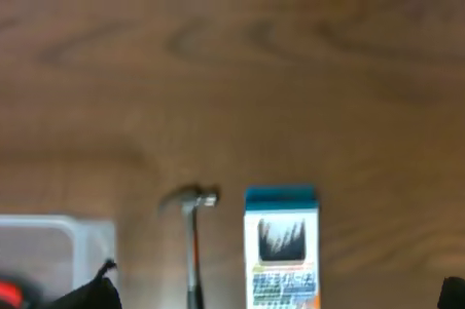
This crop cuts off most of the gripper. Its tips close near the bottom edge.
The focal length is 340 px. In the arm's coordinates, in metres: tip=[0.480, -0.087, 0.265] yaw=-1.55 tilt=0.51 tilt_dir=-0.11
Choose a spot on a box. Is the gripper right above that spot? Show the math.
Box: pixel (282, 241)
Spot straight below the gripper: (259, 236)
Error right in the image ~ 0.024 m
Error up in the image ~ -0.006 m
Image right, in the arm's axes = (cos(yaw), sin(yaw)) = (cos(-1.55), sin(-1.55)) = (0.021, -1.000)
Image up, in the arm's axes = (-sin(yaw), cos(yaw)) = (1.000, 0.021)
Move = error right * image right + error up * image up = 0.024 * (0.021, -1.000) + (-0.006) * (1.000, 0.021) = (-0.005, -0.024) m
New position = tip + move = (0.480, -0.087) + (-0.005, -0.024) = (0.475, -0.111) m
Distance to move = sqrt((-0.005)**2 + (-0.024)**2) = 0.025 m
Lined up (within 0.02 m)? 0.025 >= 0.02, so no
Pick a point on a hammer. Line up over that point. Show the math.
Hammer: pixel (190, 196)
Spot straight below the gripper: (259, 236)
Error right in the image ~ -0.072 m
Error up in the image ~ 0.040 m
Image right, in the arm's axes = (cos(yaw), sin(yaw)) = (cos(-1.55), sin(-1.55)) = (0.021, -1.000)
Image up, in the arm's axes = (-sin(yaw), cos(yaw)) = (1.000, 0.021)
Move = error right * image right + error up * image up = -0.072 * (0.021, -1.000) + 0.040 * (1.000, 0.021) = (0.038, 0.073) m
New position = tip + move = (0.480, -0.087) + (0.038, 0.073) = (0.518, -0.014) m
Distance to move = sqrt(0.038**2 + 0.073**2) = 0.082 m
Lined up before the move (within 0.02 m)? 0.082 >= 0.02, so no
